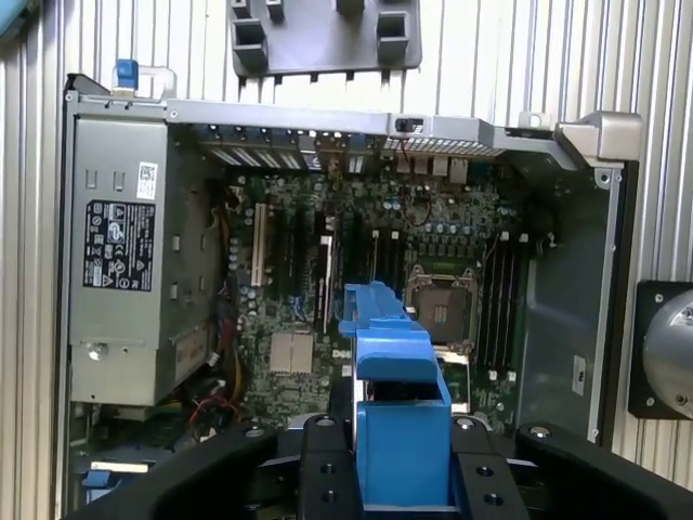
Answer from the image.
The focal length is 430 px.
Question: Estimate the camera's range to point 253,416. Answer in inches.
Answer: 18.7

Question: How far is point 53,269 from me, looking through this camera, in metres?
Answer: 0.490

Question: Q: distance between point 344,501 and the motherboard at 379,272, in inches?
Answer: 15.0

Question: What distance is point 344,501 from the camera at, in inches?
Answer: 3.3

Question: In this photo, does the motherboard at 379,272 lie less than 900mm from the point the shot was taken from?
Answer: yes

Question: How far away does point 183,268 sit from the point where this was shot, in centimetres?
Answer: 35.8

